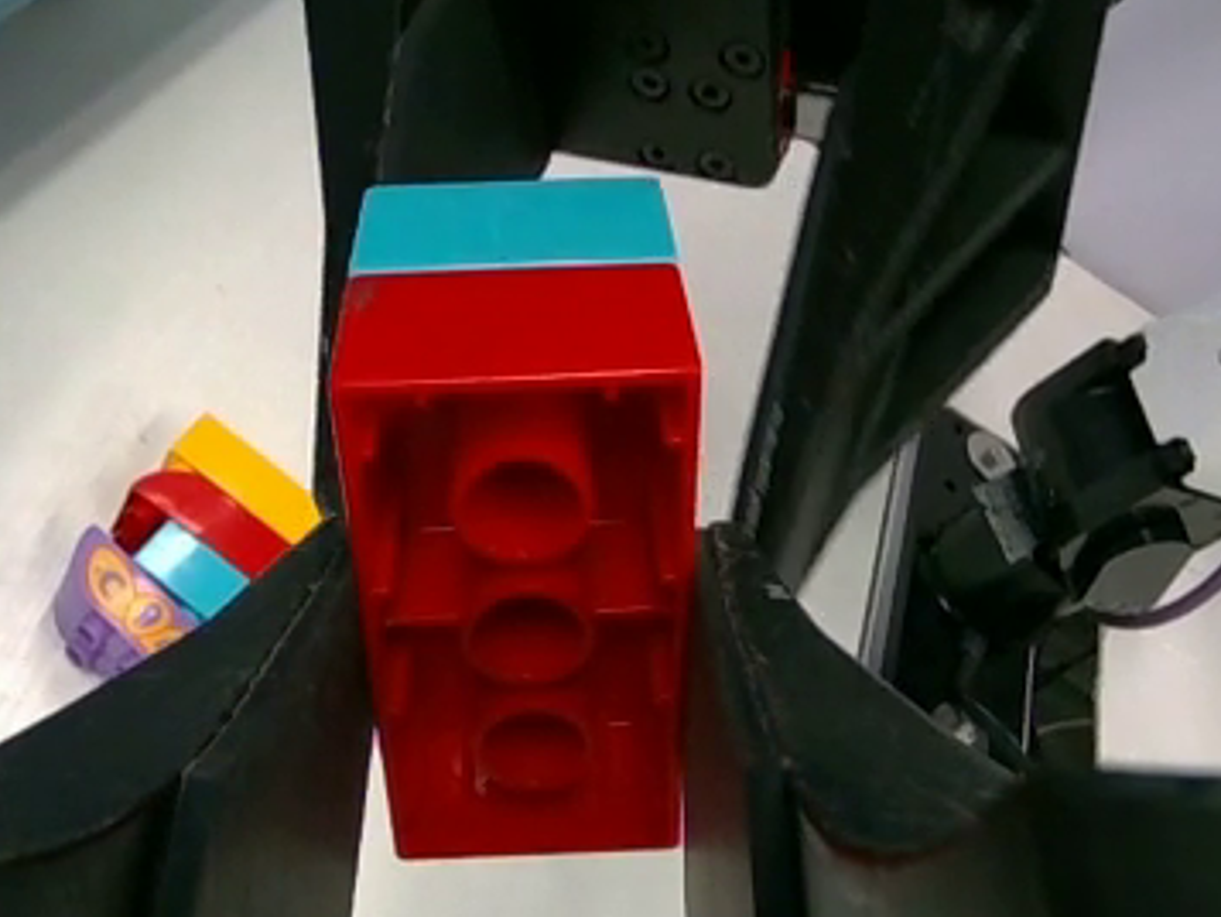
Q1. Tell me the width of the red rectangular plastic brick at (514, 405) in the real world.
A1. ~3.0 centimetres

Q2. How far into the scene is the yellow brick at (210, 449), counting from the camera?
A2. ~42.9 centimetres

